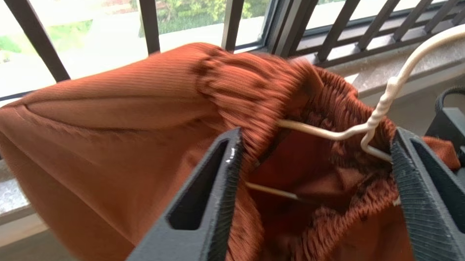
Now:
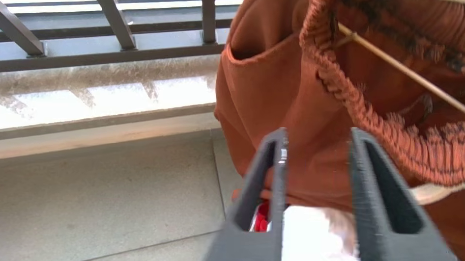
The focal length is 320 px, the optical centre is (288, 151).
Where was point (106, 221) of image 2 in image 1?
out of view
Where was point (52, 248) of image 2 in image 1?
out of view
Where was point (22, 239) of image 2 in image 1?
out of view
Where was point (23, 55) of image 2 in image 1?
out of view
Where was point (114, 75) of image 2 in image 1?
out of view
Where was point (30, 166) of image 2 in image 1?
out of view
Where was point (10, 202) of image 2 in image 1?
out of view
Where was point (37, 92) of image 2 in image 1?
out of view
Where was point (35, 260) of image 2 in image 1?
out of view
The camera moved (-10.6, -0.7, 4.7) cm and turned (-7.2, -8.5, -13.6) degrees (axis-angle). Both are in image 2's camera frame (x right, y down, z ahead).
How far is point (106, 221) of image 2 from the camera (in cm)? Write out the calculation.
In image 1: out of view, so can't triangulate
Depth ≈ 79.7 cm
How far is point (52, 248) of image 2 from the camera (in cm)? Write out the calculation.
In image 1: out of view, so can't triangulate
Depth ≈ 75.9 cm
